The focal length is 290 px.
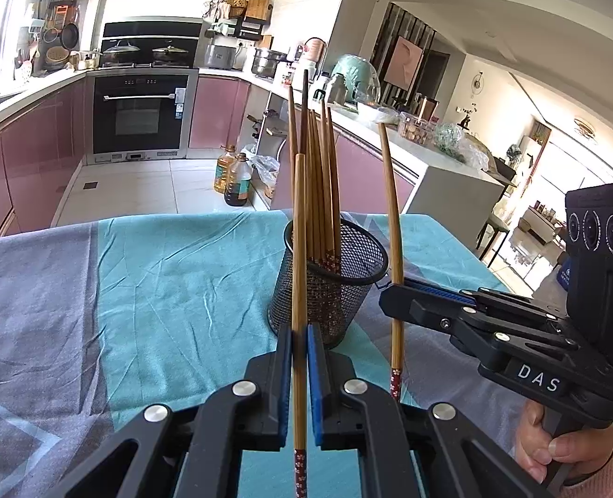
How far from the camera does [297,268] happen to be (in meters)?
0.13

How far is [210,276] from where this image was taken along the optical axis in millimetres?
280

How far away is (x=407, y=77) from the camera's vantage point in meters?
3.21

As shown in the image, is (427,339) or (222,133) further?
(222,133)

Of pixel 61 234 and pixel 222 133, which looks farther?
pixel 222 133

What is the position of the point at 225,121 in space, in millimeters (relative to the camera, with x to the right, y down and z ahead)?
(-647, -1050, 2128)

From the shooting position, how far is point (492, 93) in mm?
3666

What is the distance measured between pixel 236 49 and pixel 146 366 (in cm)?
251.4

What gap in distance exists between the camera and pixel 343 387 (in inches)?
2.56

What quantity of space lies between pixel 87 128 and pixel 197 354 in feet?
7.56

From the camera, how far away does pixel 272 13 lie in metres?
2.02

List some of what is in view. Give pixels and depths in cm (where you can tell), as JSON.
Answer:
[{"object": "counter", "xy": [435, 153]}, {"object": "black mesh cup", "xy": [332, 279]}, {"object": "oven", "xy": [139, 112], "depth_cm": 173.2}]

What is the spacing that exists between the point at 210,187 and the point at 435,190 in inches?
61.98

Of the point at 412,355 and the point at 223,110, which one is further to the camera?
the point at 223,110

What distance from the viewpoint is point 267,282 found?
0.29m

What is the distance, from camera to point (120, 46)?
147.3 cm

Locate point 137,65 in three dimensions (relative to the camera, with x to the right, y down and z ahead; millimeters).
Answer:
(-1245, -1402, 1557)

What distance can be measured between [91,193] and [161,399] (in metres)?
1.90
